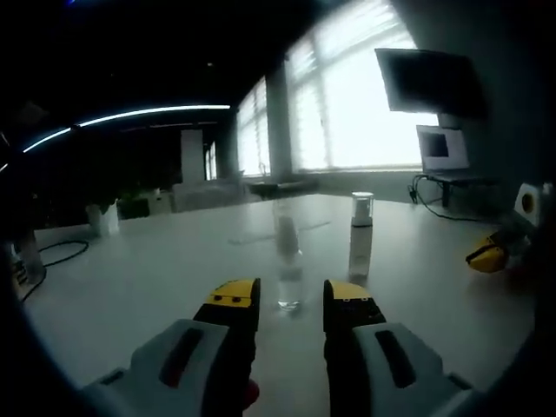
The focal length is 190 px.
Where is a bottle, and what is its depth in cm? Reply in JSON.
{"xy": [290, 265], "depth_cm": 17.8}
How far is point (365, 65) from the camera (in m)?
1.166
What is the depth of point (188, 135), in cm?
483.2
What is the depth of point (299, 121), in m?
2.169
